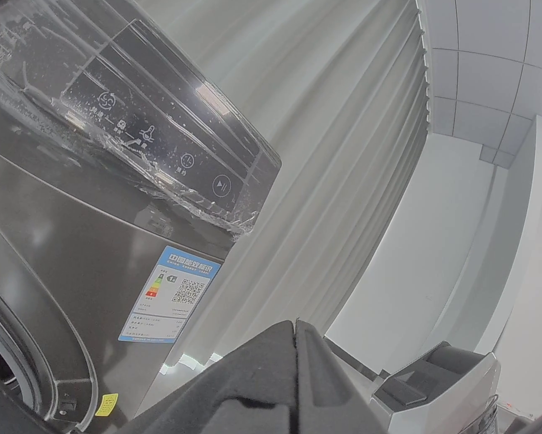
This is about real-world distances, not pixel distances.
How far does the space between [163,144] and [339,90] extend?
3.120ft

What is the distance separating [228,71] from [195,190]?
52.5cm

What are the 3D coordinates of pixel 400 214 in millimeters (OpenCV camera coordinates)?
(1406, -20, 2120)

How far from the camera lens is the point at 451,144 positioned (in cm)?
202.5

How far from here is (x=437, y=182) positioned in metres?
2.003

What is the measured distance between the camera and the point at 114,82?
101mm

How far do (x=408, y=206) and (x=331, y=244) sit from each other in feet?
4.517

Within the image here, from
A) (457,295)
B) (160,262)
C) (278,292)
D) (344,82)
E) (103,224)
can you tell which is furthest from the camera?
(457,295)

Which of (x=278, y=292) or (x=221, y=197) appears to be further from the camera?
(x=278, y=292)

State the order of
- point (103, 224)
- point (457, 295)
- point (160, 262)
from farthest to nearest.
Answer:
point (457, 295) → point (160, 262) → point (103, 224)

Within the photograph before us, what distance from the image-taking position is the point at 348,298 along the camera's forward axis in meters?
2.121

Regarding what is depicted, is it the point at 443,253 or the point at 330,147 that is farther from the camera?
the point at 443,253

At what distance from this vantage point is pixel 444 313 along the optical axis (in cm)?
162.1

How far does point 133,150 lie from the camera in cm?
12.2

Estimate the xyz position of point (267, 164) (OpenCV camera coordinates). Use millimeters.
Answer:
(-4, -52, 214)

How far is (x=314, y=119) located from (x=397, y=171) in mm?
1285

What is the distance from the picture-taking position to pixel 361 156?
3.811 feet

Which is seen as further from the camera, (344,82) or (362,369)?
(362,369)

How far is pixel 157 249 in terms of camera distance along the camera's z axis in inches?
6.56

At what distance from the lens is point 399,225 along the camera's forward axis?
6.864 ft

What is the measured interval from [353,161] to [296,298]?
88.7 centimetres

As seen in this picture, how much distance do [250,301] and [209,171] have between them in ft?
3.168

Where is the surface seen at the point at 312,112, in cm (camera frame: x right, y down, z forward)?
(16.9, -43.2, 83.0)
